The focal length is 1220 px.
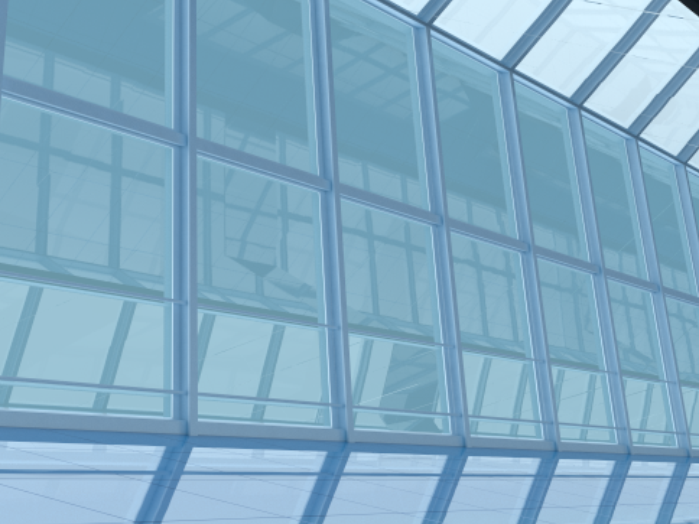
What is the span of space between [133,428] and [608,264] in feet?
100

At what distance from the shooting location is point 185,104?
34.8ft

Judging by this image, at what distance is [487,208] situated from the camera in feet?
136

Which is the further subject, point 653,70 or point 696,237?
point 696,237

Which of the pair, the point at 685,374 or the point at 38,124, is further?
the point at 38,124

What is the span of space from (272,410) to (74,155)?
15.7 metres

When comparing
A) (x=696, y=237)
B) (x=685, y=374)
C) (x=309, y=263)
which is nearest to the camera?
(x=696, y=237)

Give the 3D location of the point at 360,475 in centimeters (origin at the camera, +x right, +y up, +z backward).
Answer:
(9, -135, -875)

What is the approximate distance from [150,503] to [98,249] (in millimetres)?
47603

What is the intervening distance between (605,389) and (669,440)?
2.23 meters

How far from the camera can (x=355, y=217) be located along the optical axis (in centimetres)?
4506

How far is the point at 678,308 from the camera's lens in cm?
3809

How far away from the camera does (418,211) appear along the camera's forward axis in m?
13.3

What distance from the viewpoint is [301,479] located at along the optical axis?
7985 mm

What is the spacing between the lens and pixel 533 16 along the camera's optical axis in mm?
11388

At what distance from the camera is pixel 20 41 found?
5640 centimetres

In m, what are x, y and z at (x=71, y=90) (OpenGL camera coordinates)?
(-12.20, 7.57, -54.97)

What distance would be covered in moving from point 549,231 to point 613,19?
97.3 ft

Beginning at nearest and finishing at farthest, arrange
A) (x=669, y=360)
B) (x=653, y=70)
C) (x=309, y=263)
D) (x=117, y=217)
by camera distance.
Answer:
(x=653, y=70) → (x=669, y=360) → (x=309, y=263) → (x=117, y=217)

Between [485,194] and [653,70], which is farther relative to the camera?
[485,194]

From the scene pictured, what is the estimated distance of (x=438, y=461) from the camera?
10859 millimetres

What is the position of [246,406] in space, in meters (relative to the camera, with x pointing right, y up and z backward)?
(-3.57, -4.82, -46.81)

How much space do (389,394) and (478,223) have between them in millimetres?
6149
